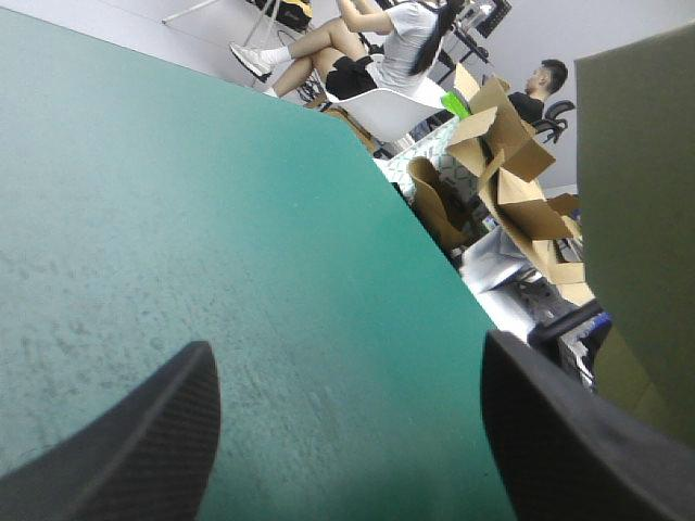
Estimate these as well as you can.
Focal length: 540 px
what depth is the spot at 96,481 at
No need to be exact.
7 cm.
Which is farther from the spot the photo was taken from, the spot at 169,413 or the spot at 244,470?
The spot at 244,470.
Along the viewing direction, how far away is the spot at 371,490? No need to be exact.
41 cm.
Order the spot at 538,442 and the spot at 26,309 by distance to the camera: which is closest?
The spot at 538,442.
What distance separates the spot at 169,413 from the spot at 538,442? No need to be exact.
6 cm.
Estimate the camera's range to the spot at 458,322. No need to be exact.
74 cm.
